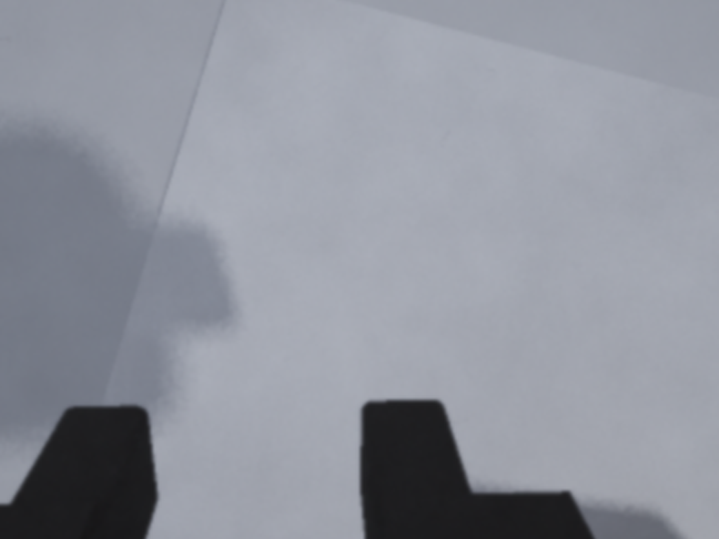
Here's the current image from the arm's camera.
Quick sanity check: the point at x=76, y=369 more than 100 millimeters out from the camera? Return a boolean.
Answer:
True
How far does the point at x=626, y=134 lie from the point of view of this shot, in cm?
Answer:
I'd estimate 20.1 centimeters.
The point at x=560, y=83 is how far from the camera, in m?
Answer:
I'd say 0.201 meters.
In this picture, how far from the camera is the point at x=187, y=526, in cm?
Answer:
Somewhere near 17.0 centimeters.
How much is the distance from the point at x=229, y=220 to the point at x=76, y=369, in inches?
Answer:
Roughly 2.1 inches in a straight line.
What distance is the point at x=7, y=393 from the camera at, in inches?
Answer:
The point at x=7, y=393 sits about 6.8 inches away.
